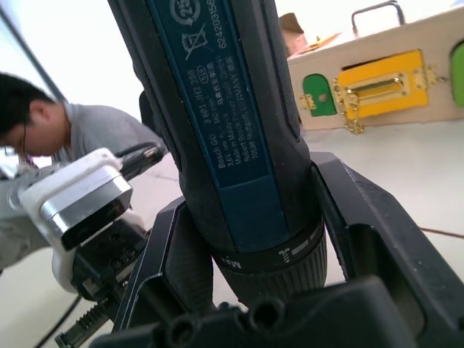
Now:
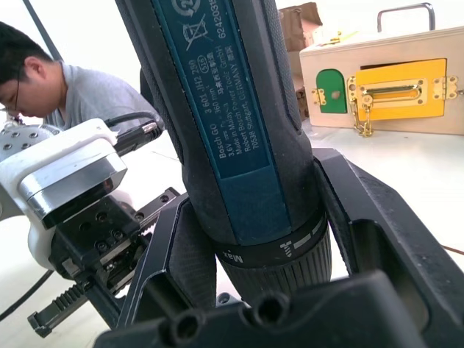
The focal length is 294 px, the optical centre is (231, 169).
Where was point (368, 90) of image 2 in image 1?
[352, 89]
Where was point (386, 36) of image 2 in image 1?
[361, 35]
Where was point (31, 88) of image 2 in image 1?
[37, 130]
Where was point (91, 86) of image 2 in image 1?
[92, 121]
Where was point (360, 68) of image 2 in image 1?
[341, 69]
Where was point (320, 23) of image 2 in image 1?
[302, 31]
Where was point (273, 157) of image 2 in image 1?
moved
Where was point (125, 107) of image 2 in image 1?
[126, 136]
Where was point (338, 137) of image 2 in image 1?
[331, 138]
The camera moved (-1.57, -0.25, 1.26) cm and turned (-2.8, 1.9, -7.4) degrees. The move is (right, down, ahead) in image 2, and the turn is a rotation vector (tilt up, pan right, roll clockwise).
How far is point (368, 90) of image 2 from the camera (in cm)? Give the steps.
Same point in image 1: (352, 89)
Lens distortion: small
Corrected for the turn = (352, 89) rotated by (2.8, -1.9, 7.4) degrees = (352, 90)
Parallax in x = 352 - 368 = -16 px
Pixels from centre = 352 - 231 = 121 px
Depth = (focal length * move right - pixels from centre * move ahead) / parallax = (294 * (-1.57) - 121 * 1.26) / (-16) = (-461.58 - 152.46) / (-16) = -614.04 / (-16) = 38.4 cm
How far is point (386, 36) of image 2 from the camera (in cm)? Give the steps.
Same point in image 1: (361, 35)
Lens distortion: small
Corrected for the turn = (361, 35) rotated by (2.8, -1.9, 7.4) degrees = (369, 37)
Parallax in x = 369 - 386 = -17 px
Pixels from centre = 369 - 231 = 138 px
Depth = (focal length * move right - pixels from centre * move ahead) / parallax = (294 * (-1.57) - 138 * 1.26) / (-17) = (-461.58 - 173.88) / (-17) = -635.46 / (-17) = 37.4 cm
